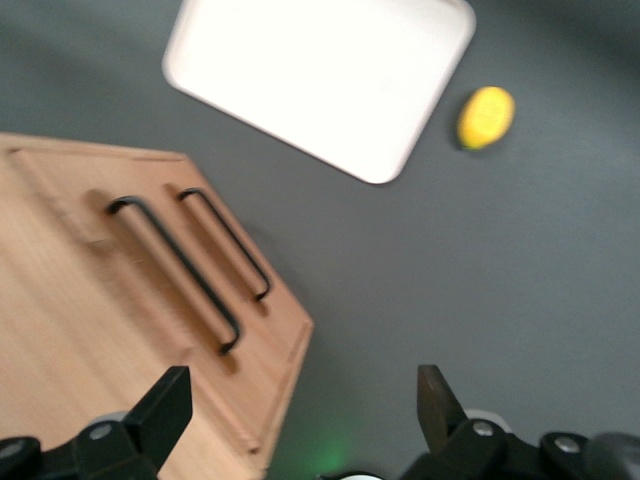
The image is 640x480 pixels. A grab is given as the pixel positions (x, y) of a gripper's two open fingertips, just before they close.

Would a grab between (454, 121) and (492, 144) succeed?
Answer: Yes

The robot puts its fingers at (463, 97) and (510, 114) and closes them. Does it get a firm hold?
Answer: Yes

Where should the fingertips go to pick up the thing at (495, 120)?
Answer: [[468, 87], [490, 149]]

